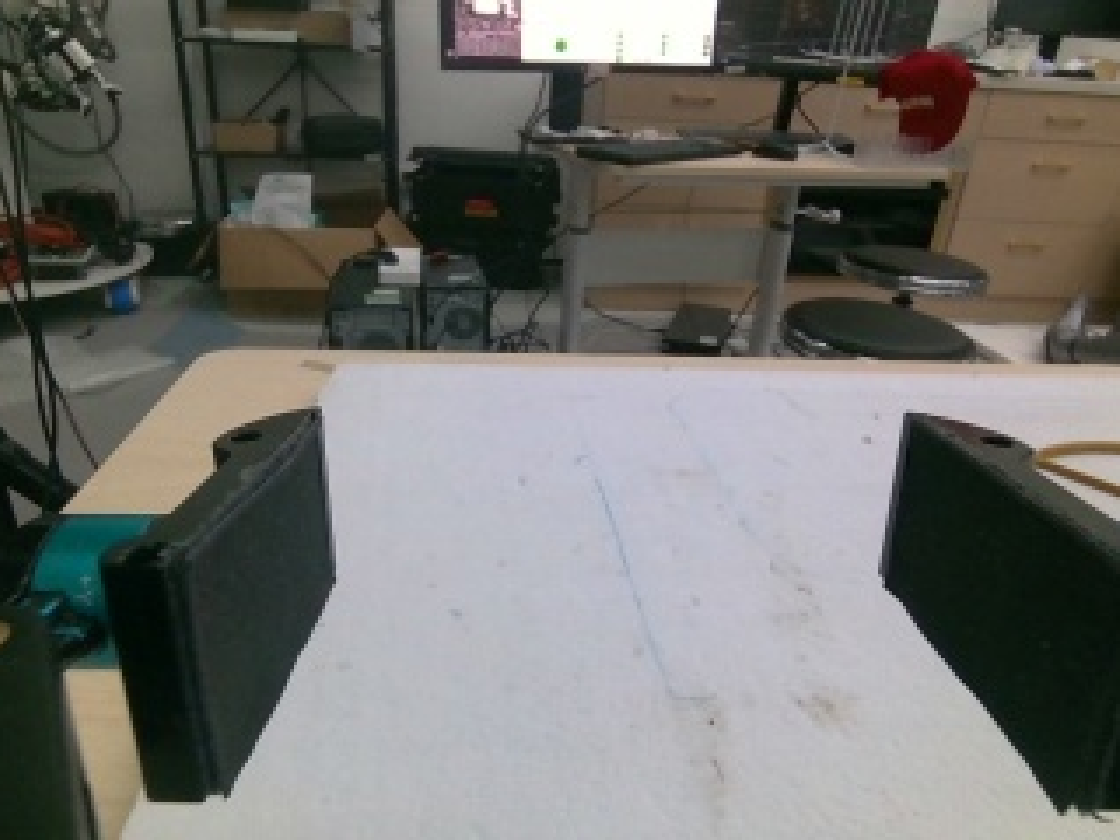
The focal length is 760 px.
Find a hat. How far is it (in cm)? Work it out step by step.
Position in the image: (929, 78)
Edges: (912, 53), (954, 138)
Apparent size = √((954 − 912)² + (138 − 53)²) = 95 px
Actual size ≈ 19.9 cm
Depth = focal length × actual size ÷ apparent size = 760 × 19.9 ÷ 95 = 159.2 cm
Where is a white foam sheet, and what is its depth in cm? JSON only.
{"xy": [621, 656], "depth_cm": 23.2}
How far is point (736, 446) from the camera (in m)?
0.364
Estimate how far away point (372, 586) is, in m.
0.258
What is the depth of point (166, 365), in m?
2.047
